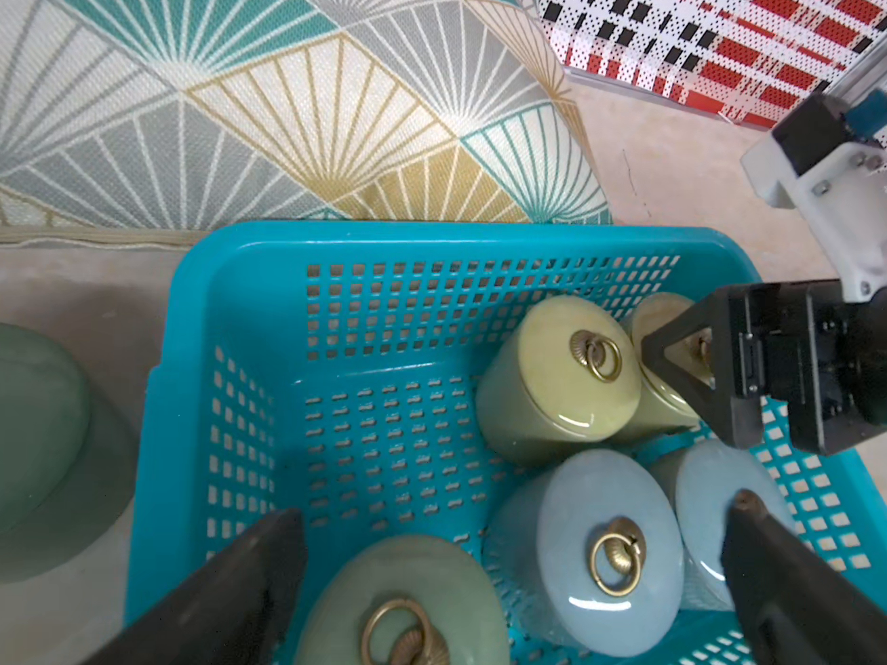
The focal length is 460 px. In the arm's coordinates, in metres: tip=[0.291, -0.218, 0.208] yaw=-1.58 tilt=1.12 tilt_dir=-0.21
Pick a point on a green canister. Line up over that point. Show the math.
Green canister: at (404, 611)
Spot straight below the gripper: (407, 573)
Error right in the image ≈ -0.001 m
Error up in the image ≈ -0.011 m
Image right, in the arm's axes = (cos(yaw), sin(yaw)) = (cos(-1.58), sin(-1.58)) = (-0.009, -1.000)
Image up, in the arm's axes = (-sin(yaw), cos(yaw)) = (1.000, -0.009)
Move = error right × image right + error up × image up = -0.001 × (-0.009, -1.000) + (-0.011) × (1.000, -0.009) = (-0.011, 0.001) m
New position = tip + move = (0.291, -0.218) + (-0.011, 0.001) = (0.280, -0.217) m
Length of the move = √((-0.011)² + 0.001²) = 0.011 m
Lined up to begin with (within 0.02 m)? 0.011 < 0.02, so yes
